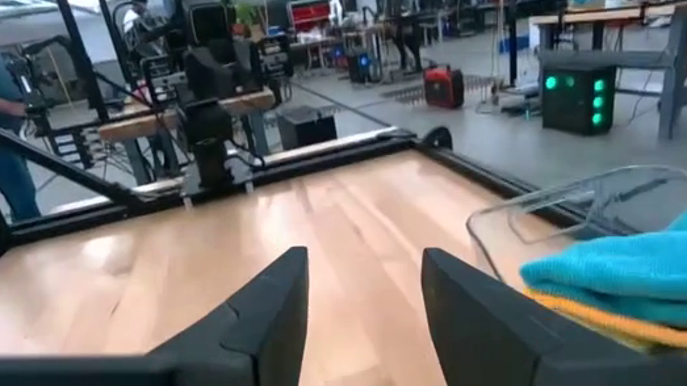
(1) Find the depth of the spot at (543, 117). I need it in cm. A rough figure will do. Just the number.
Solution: 356
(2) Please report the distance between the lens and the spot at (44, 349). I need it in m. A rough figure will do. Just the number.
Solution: 0.41
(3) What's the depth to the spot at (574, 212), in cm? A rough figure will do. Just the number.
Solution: 45
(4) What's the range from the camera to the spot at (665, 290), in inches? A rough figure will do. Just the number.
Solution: 8
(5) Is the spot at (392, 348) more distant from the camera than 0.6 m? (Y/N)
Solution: N
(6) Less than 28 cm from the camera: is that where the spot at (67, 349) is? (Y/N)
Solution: N
